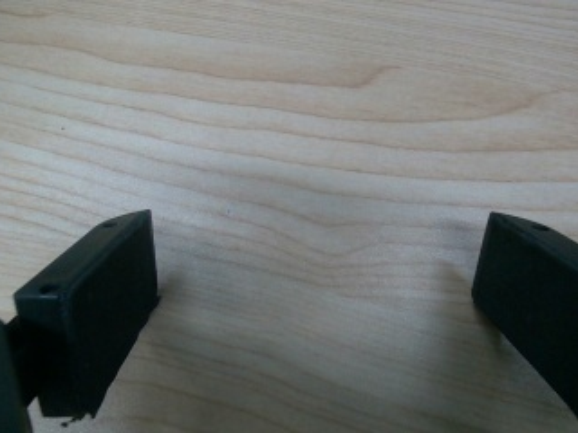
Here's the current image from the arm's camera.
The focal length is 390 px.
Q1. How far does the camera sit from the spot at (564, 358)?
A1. Roughly 6.8 centimetres.

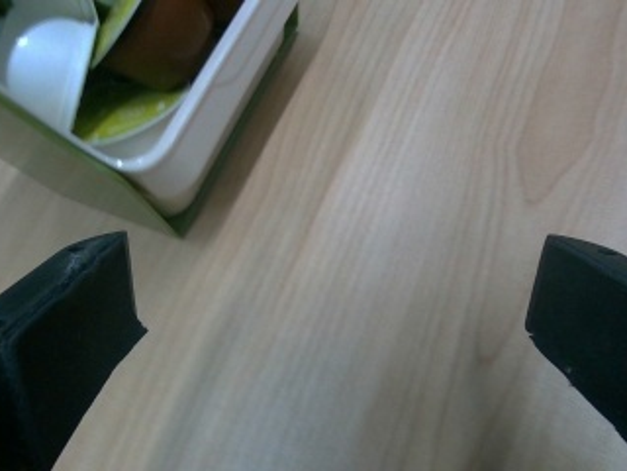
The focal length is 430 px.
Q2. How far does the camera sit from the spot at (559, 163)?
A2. Roughly 15.7 centimetres.

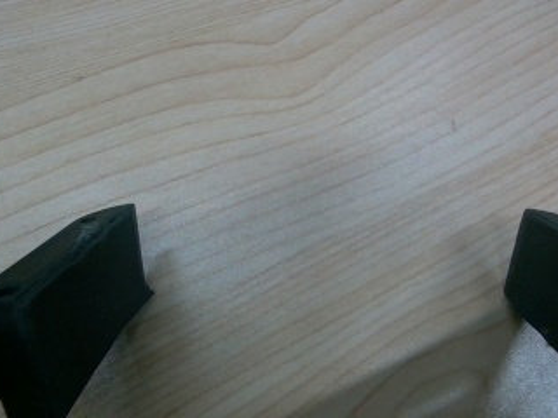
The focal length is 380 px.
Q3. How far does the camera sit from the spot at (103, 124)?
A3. Roughly 11.9 centimetres.

